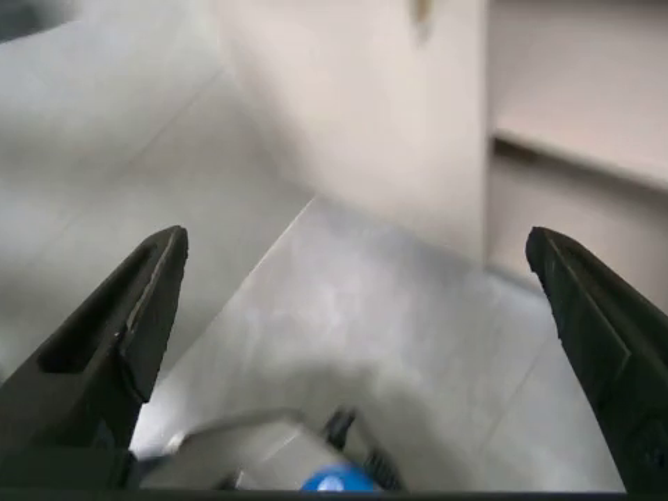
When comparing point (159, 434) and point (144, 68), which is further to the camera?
point (159, 434)

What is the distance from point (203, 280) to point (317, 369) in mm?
279

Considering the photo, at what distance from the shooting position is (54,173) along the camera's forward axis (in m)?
0.585

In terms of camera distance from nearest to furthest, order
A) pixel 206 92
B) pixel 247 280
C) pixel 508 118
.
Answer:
pixel 508 118, pixel 206 92, pixel 247 280

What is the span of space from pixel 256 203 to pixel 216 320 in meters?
0.266

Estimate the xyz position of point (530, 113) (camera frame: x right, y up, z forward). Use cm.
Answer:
(20.4, 14.2, 47.4)

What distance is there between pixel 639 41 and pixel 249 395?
2.578 feet

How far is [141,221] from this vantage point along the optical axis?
28.20 inches

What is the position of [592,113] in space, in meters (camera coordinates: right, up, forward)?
(0.256, 0.136, 0.454)

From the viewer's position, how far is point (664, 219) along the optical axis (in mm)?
633

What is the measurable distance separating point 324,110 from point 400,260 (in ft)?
1.279

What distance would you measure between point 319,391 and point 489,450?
0.295 meters

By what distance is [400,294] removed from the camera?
0.871 meters

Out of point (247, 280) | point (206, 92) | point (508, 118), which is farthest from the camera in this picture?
point (247, 280)

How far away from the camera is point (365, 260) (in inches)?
36.39

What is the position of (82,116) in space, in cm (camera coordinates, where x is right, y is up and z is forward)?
(-32.0, 17.1, 57.5)

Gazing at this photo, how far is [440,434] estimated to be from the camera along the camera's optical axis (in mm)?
736

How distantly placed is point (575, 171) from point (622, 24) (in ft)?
0.814

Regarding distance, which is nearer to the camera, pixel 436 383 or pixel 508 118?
pixel 508 118

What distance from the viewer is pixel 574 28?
51.2 centimetres

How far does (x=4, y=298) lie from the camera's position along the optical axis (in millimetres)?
614

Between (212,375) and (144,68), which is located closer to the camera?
(144,68)

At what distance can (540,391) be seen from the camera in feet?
2.395
